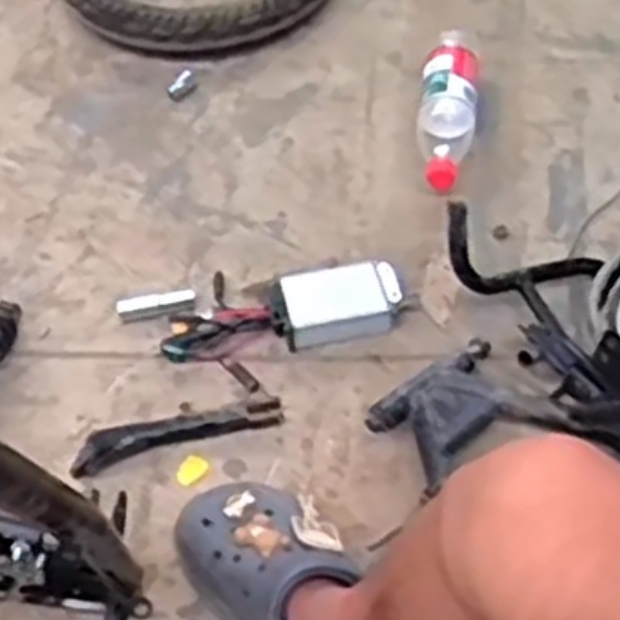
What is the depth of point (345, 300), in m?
1.036
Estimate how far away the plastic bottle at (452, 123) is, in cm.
121.0
